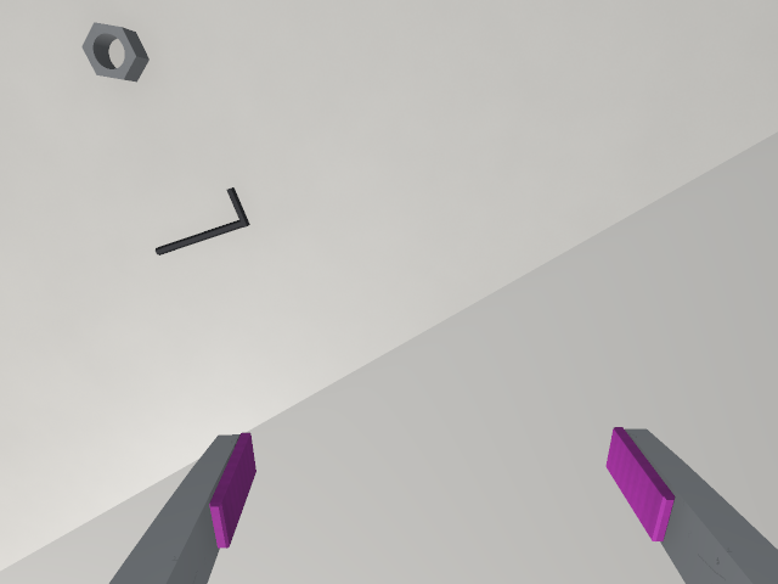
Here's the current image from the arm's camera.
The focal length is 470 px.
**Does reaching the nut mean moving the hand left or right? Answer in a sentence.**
Relative to my fingers, the nut is on my left.

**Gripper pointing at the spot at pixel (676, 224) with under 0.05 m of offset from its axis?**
no

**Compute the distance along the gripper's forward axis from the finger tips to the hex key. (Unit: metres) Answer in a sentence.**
Along the tool axis, the hex key sits beyond the tool tip by 0.122 m.

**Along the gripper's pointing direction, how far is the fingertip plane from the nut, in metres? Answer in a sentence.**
Along where the gripper points, the separation between its tips and the nut is 0.125 m.

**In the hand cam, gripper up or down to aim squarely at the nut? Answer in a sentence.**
In the gripper's camera frame, the direction toward the nut is up.

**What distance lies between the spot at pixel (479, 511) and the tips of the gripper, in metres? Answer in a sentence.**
The Euclidean distance from the gripper fingertips to the spot at pixel (479, 511) is 0.185 m.

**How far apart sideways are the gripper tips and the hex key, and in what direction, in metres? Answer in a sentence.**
The left/right gap between the gripper fingers and the hex key measures 0.091 m to the left.

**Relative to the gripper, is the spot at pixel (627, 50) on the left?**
no

